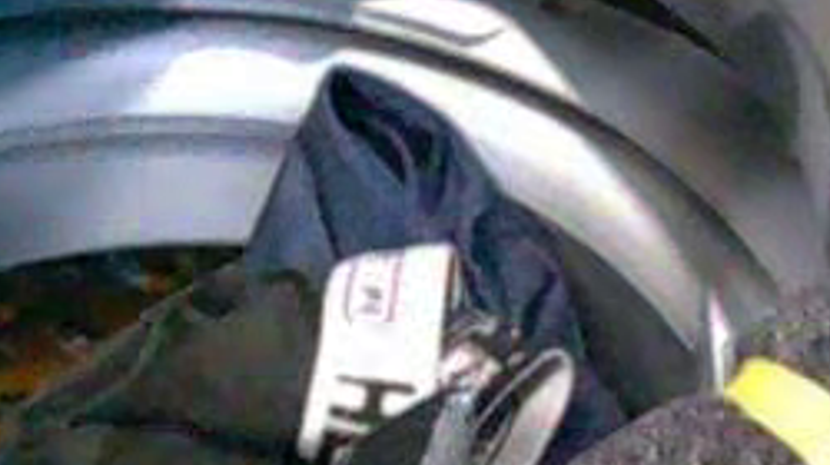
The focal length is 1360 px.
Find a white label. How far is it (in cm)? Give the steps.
Position in the image: (383, 310)
Opposite edges: (319, 340), (440, 361)
Size in the image = √((440 - 319)² + (361 - 340)²) = 123 px
True size ≈ 3.1 cm
Distance from the camera = focal length × true size / size in the image = 1360 × 3.1 / 123 = 34.3 cm
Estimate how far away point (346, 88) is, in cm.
40.5
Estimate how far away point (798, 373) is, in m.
0.14
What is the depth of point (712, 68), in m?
0.40
